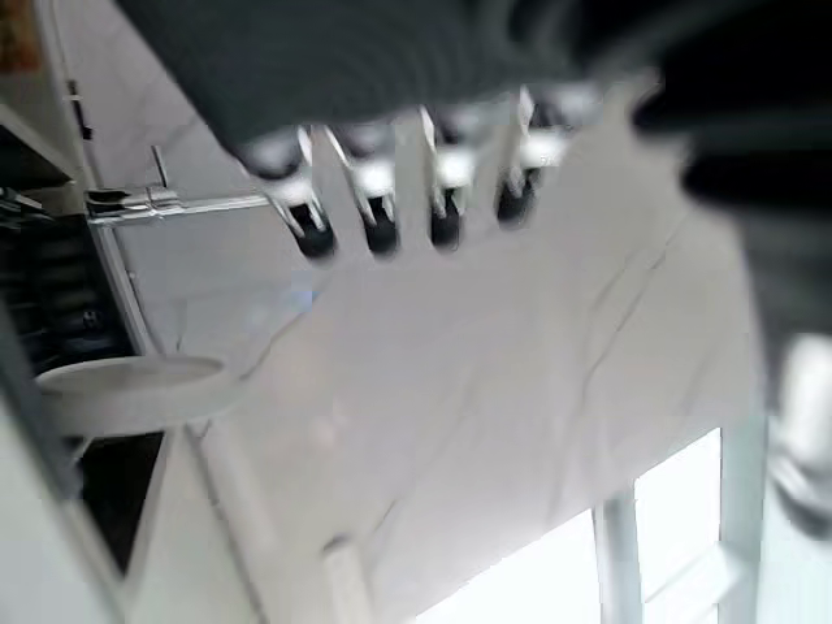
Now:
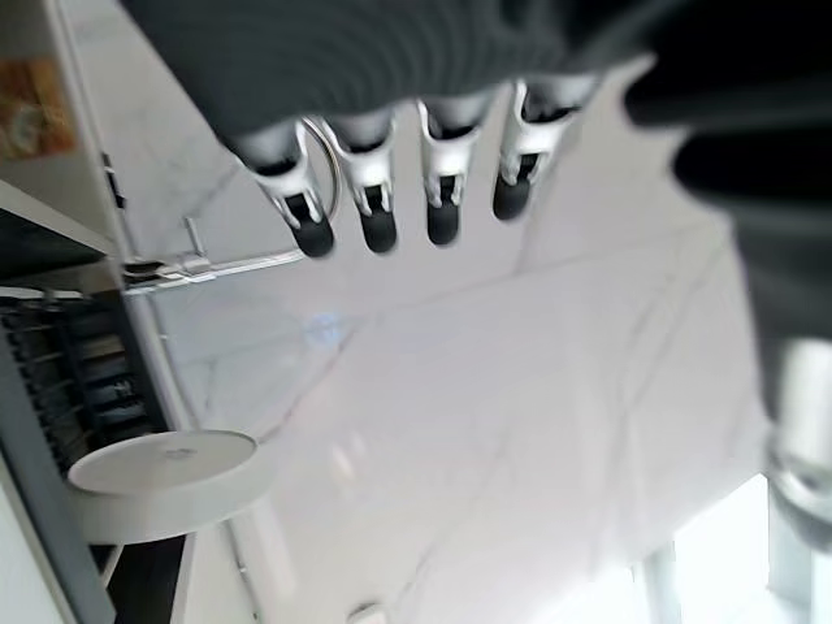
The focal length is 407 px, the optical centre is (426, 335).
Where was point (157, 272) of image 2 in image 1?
[122, 202]
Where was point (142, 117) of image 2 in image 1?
[106, 42]
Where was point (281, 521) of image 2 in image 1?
[254, 464]
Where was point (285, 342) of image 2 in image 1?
[257, 287]
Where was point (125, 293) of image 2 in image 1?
[90, 221]
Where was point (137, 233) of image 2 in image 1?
[103, 164]
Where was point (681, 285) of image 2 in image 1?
[651, 249]
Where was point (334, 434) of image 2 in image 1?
[308, 381]
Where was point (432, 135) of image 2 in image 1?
on the gripper
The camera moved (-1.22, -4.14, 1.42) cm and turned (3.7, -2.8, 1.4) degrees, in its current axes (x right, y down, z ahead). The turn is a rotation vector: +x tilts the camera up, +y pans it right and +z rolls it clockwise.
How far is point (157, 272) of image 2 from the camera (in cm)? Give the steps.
In image 1: (122, 202)
Lens distortion: small
With the camera's turn undone = (122, 202) rotated by (-3.7, 2.8, -1.4) degrees = (154, 241)
Disparity in y = 241 - 272 = -31 px
Pixels from centre = 241 - 335 = -94 px
Depth = (focal length · move down - pixels from centre · move ahead) / disparity = (407 · (-4.14) - (-94) · 1.42) / (-31) = (-1684.98 - (-133.48)) / (-31) = -1551.5 / (-31) = 50.0 cm
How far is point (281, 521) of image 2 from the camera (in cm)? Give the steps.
In image 1: (254, 464)
Lens distortion: small
With the camera's turn undone = (254, 464) rotated by (-3.7, 2.8, -1.4) degrees = (277, 495)
Disparity in y = 495 - 521 = -26 px
Pixels from centre = 495 - 335 = 160 px
Depth = (focal length · move down - pixels from centre · move ahead) / disparity = (407 · (-4.14) - 160 · 1.42) / (-26) = (-1684.98 - 227.2) / (-26) = -1912.18 / (-26) = 73.5 cm
